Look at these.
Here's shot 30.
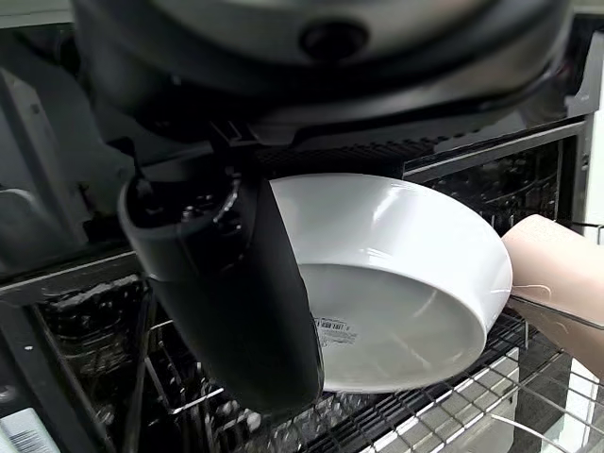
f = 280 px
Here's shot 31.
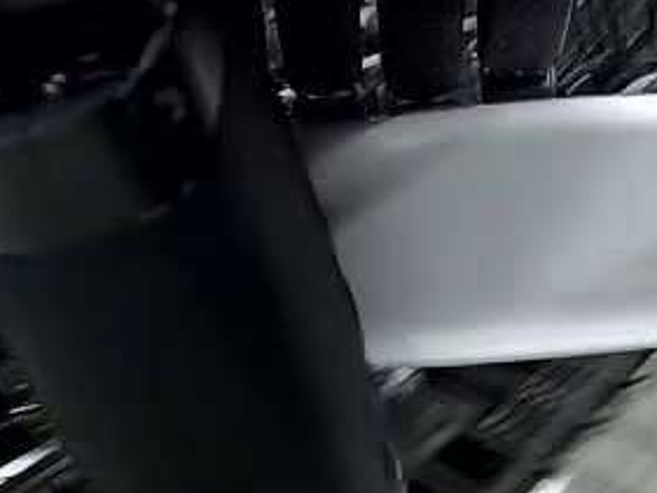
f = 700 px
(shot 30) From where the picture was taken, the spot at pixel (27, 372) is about 5.8 inches away.
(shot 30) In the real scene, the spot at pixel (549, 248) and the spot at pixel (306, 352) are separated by 8.7 inches, point to point.
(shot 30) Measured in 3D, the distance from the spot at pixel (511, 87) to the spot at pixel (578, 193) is 17.6 inches.
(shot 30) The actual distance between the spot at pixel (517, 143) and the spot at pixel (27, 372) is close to 16.8 inches.
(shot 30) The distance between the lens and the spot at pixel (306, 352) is 3.0 inches.
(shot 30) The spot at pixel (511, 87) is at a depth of 1.7 inches.
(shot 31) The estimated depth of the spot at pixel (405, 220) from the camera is 3.8 inches.
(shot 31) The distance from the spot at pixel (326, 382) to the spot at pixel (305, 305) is 0.4 inches.
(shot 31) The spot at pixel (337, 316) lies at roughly 2.9 inches from the camera.
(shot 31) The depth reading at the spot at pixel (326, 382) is 2.8 inches.
